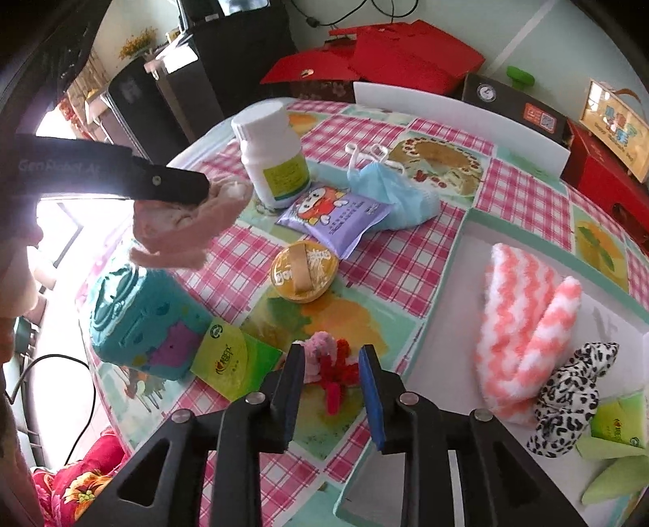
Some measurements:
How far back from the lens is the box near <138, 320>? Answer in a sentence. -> Seen from the camera, the box near <138, 320> lies at a depth of 11.2 cm.
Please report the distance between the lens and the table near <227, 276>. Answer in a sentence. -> The distance from the camera to the table near <227, 276> is 21.5 cm.
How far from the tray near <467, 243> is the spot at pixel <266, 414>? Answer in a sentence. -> The spot at pixel <266, 414> and the tray near <467, 243> are 19.3 cm apart.
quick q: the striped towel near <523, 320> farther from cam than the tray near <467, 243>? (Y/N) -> N
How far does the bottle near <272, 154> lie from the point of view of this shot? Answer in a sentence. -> The camera is separated from the bottle near <272, 154> by 18.8 cm.
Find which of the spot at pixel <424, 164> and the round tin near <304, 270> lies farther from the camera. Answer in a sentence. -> Given the spot at pixel <424, 164> and the round tin near <304, 270>, the farther one from the lens is the spot at pixel <424, 164>.
